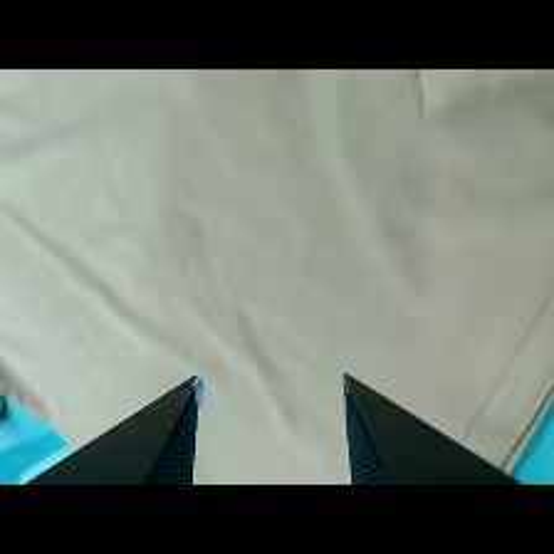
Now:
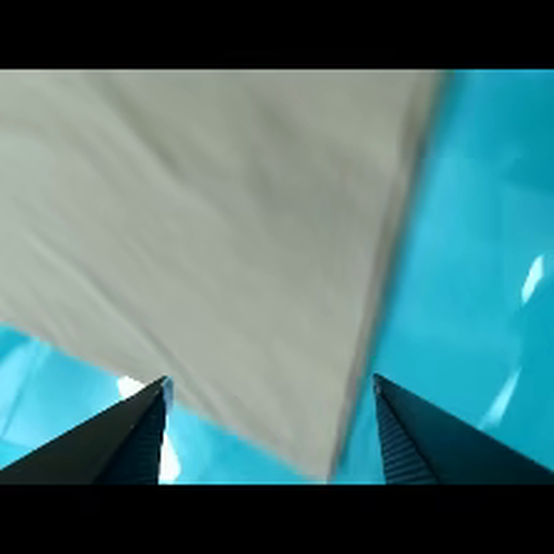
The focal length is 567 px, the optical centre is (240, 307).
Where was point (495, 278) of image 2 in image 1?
out of view
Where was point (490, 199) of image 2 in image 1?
out of view
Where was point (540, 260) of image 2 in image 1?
out of view
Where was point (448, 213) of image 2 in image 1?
out of view
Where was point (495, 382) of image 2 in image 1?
out of view
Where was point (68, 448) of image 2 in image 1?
on the gripper
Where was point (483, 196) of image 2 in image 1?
out of view
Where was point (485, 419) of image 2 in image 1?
out of view
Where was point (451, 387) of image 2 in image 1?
out of view
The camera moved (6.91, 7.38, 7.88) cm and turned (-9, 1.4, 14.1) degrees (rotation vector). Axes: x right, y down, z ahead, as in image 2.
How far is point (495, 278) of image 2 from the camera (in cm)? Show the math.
In image 1: out of view, so can't triangulate
Estimated depth ≈ 24.7 cm
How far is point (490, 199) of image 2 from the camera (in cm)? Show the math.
In image 1: out of view, so can't triangulate
Estimated depth ≈ 23.0 cm
